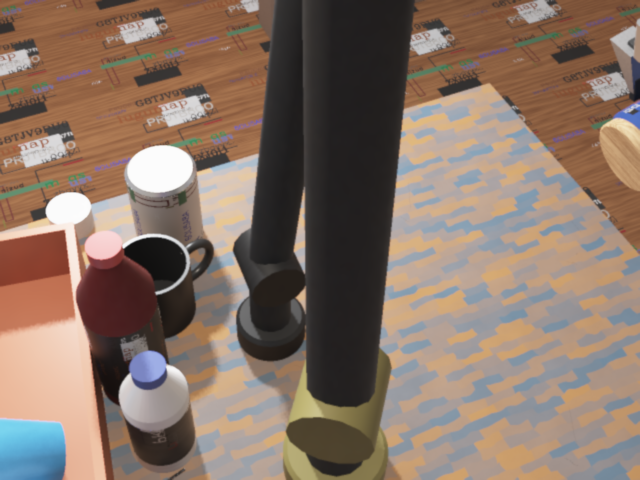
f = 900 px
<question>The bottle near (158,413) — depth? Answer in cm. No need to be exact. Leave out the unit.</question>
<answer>76</answer>
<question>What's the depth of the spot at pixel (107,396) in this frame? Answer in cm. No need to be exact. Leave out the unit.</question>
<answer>88</answer>
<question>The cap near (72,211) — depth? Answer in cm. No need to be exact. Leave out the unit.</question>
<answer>100</answer>
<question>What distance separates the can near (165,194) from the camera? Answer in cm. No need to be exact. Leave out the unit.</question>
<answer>91</answer>
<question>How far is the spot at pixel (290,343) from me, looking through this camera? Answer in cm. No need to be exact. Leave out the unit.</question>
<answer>90</answer>
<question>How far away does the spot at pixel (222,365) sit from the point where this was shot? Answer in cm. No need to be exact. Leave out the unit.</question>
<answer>91</answer>
